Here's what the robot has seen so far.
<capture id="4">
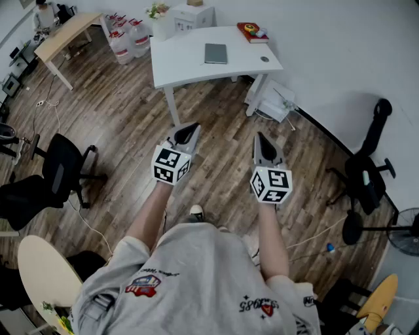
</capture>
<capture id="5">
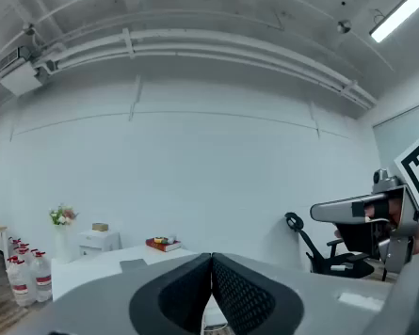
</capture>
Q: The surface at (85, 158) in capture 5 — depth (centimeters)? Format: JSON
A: {"answer_cm": 138}
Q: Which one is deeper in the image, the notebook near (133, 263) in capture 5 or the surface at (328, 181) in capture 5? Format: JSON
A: {"answer": "surface at (328, 181) in capture 5"}
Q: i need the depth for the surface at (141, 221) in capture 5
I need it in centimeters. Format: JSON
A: {"answer_cm": 130}
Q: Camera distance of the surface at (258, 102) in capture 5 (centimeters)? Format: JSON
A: {"answer_cm": 179}
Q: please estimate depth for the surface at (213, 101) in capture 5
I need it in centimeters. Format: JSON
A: {"answer_cm": 171}
